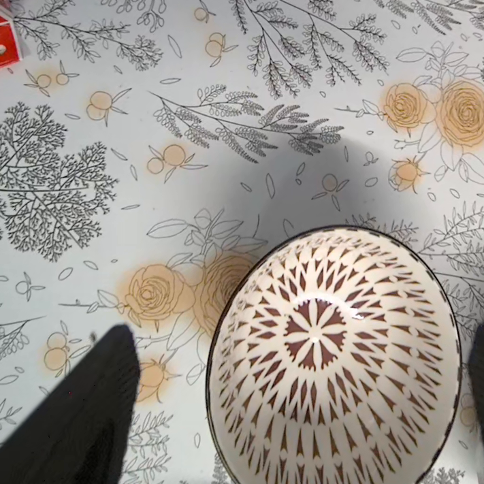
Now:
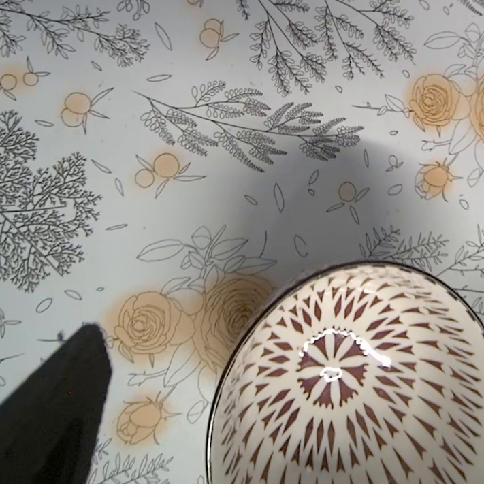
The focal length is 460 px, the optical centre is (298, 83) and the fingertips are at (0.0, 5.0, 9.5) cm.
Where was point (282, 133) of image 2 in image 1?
[274, 130]
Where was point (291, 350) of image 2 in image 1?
[279, 316]
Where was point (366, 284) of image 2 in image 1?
[345, 257]
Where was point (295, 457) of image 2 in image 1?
[281, 410]
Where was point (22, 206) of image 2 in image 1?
[50, 187]
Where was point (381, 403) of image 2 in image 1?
[357, 366]
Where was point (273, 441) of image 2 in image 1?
[262, 394]
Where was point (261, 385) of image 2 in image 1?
[252, 344]
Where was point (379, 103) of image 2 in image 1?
[357, 107]
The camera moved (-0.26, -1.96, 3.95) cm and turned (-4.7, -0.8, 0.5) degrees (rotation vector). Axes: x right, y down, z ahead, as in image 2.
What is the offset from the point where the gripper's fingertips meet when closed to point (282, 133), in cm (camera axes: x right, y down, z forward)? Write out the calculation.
In image 1: (274, 130)
Lens distortion: small
Corrected for the turn = (274, 130) rotated by (4.7, 0.8, -0.5) degrees = (281, 92)
Disparity in y = 92 − 133 = -41 px
Pixels from centre = 92 − 83 = 9 px
Depth = (focal length × move down − pixels from centre × move ahead) ÷ disparity = (460 × (-1.96) − 9 × 3.95) ÷ (-41) = (-901.6 − 35.55) ÷ (-41) = -937.15 ÷ (-41) = 22.9 cm
Right of the camera ≈ -0.8 cm
Down from the camera ≈ 2.3 cm
From the fingertips = (right, down, depth) − fingertips = (-0.8, 2.3, 22.9) − (0.0, 5.0, 9.5) = (-0.8, -2.7, 13.4) cm
If I closed now, would that point be between the fingertips? no
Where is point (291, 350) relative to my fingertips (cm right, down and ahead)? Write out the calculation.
In image 1: (279, 316)
Lens distortion: small
Corrected for the turn = (279, 316) rotated by (4.7, 0.8, -0.5) degrees = (288, 270)
Disparity in y = 270 − 350 = -80 px
Pixels from centre = 270 − 83 = 187 px
Depth = (focal length × move down − pixels from centre × move ahead) ÷ disparity = (460 × (-1.96) − 187 × 3.95) ÷ (-80) = (-901.6 − 738.65) ÷ (-80) = -1640.25 ÷ (-80) = 20.5 cm
Right of the camera ≈ -0.3 cm
Down from the camera ≈ 11.2 cm
From the fingertips = (right, down, depth) − fingertips = (-0.3, 11.2, 20.5) − (0.0, 5.0, 9.5) = (-0.3, 6.2, 11.0) cm
If I closed now, would that point be between the fingertips? no
